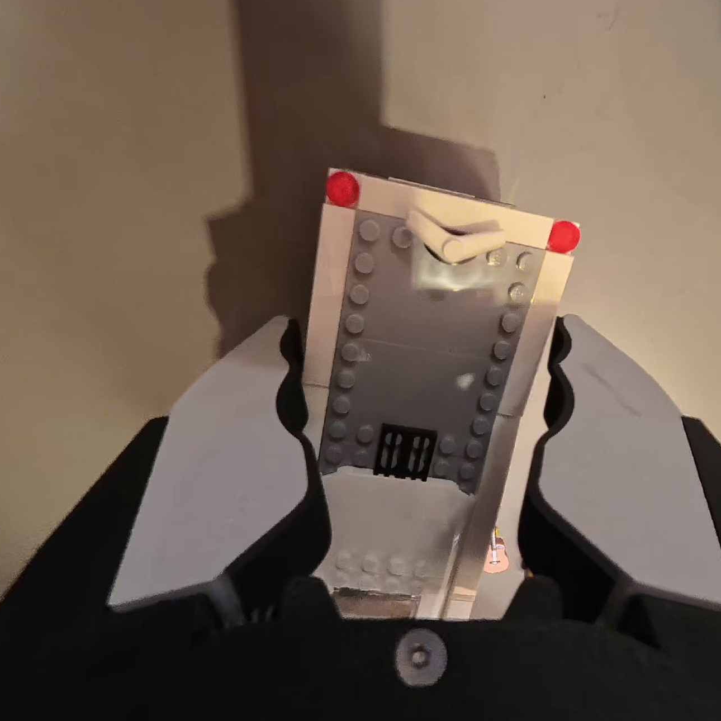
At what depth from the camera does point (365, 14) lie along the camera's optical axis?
0.15 m

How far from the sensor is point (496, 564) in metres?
0.23

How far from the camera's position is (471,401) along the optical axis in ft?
0.41

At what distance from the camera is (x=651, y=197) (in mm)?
171

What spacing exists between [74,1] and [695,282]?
25.9 cm

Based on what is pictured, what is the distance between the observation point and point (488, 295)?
11.4 centimetres

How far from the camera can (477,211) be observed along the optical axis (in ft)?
0.35

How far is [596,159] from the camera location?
0.17 metres

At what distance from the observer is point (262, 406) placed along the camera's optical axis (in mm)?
96

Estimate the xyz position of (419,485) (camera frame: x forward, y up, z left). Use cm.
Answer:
(13.4, -3.7, -2.0)

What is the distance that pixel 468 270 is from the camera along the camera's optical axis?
112mm

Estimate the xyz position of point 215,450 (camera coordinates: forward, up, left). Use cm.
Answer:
(8.7, -1.6, 2.4)

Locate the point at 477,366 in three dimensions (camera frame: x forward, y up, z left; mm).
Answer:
(121, -2, -34)

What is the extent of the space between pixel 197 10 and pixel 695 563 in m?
0.20

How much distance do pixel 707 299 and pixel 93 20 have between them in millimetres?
264
